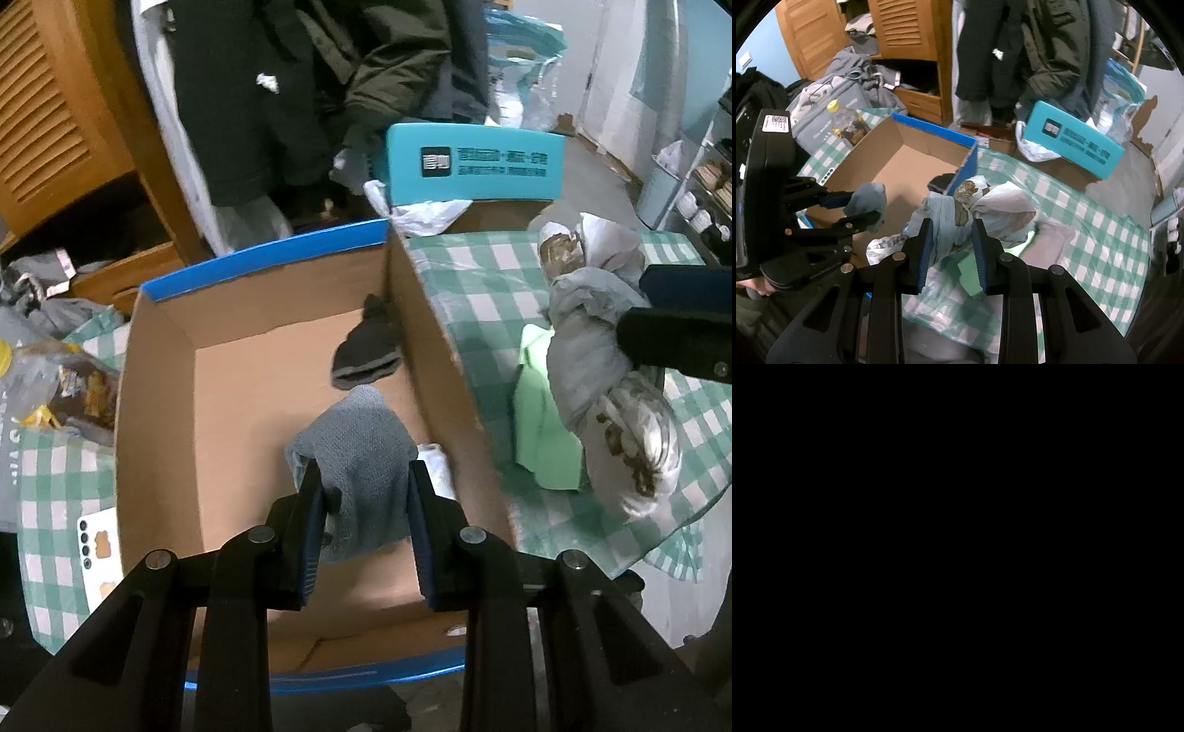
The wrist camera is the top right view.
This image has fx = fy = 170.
distance from camera to the point at 1075,107 ... 0.401 metres
depth diff the checked tablecloth near 1086,238 - the point at 1020,200 ... 0.164 metres
estimated depth of the point at 1006,231 ... 0.136 metres
the point at 1017,49 z-depth ... 0.384 metres
farthest of the point at 965,329 and the point at 1055,204 ... The point at 1055,204
